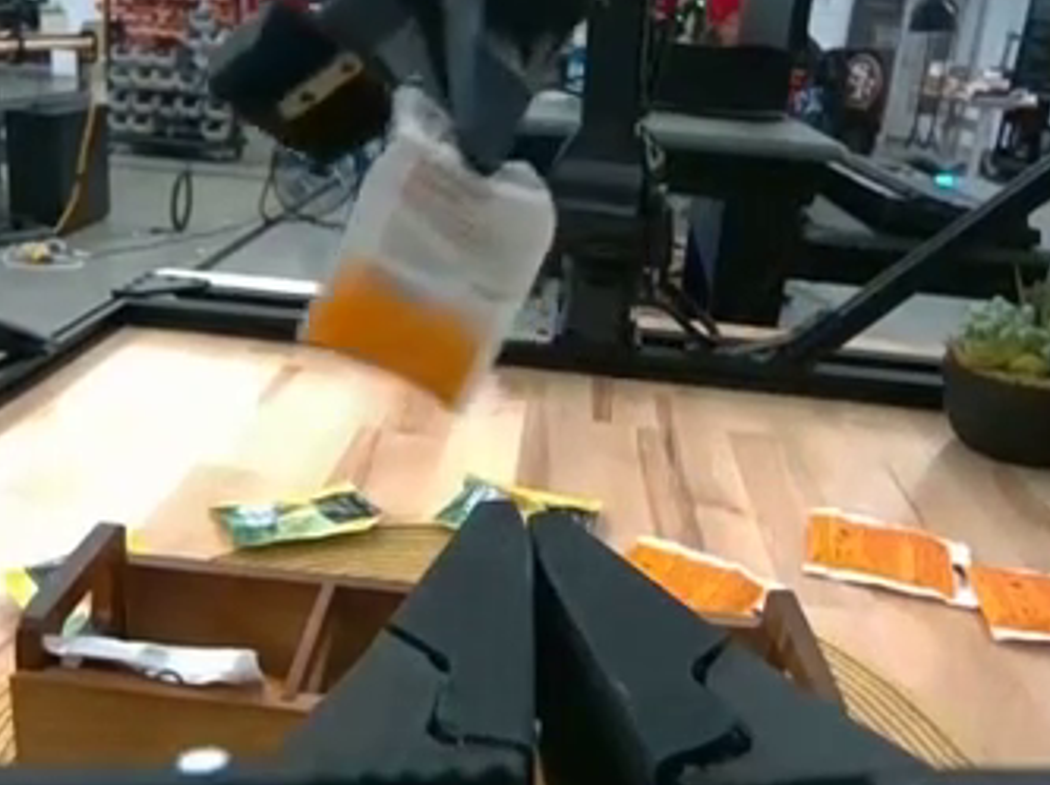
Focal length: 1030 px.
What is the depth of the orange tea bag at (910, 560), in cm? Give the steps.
Physical size: about 8.6 cm
Edges: (807, 538), (967, 573)
Size in the image = sqrt((967 - 807)^2 + (573 - 538)^2) = 164 px
Distance from the camera = focal length * physical size / size in the image = 1030 * 8.6 / 164 = 54.0 cm
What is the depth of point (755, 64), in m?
1.328
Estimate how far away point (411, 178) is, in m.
0.260
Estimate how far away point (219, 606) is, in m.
0.357
